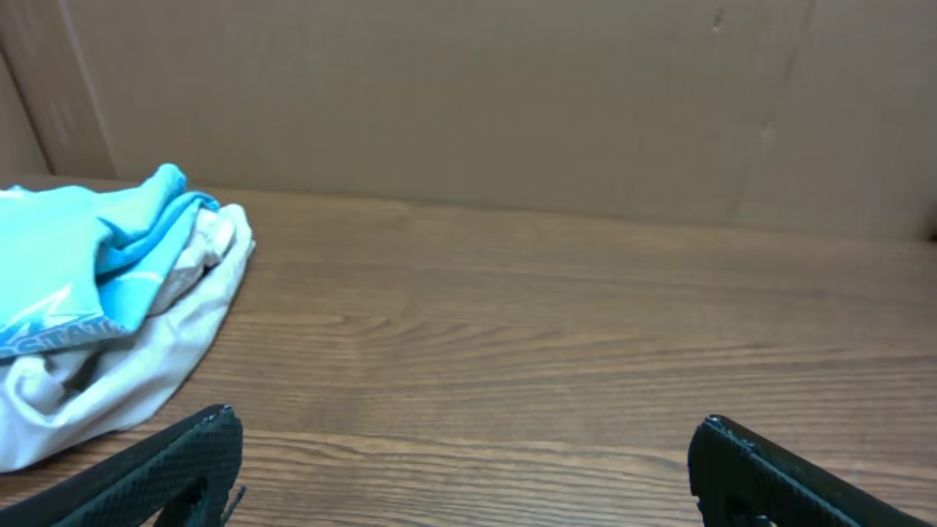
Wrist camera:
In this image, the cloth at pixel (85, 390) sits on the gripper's left.
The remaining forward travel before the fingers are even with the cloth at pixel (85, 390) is 140 millimeters.
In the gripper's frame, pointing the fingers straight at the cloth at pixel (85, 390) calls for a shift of 220 millimeters to the left and 111 millimeters down.
